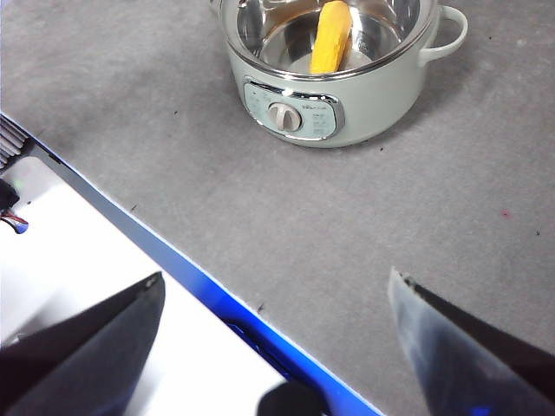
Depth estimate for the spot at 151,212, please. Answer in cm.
50.1 cm
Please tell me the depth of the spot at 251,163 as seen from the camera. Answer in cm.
51.6 cm
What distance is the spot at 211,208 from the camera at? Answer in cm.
49.4 cm
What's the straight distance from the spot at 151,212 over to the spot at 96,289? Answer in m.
0.110 m
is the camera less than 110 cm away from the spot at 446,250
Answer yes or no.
yes
